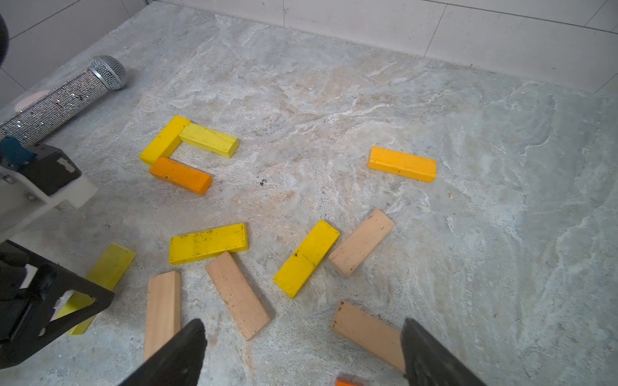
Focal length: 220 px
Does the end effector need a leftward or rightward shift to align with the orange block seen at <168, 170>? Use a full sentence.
The side of the gripper that the orange block seen at <168, 170> is on is the left.
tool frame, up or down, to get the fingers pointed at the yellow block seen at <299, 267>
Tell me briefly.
It's down.
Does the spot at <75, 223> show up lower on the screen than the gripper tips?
No.
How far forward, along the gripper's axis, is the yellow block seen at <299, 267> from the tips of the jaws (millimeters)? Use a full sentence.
Ignoring sideways offset, the yellow block seen at <299, 267> is ahead of the fingertips along the gripper's axis by 128 mm.
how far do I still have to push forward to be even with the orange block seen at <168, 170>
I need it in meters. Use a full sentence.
The along-axis distance from the fingertips to the orange block seen at <168, 170> works out to 0.237 m.
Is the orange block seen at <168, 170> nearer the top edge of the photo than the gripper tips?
Yes.
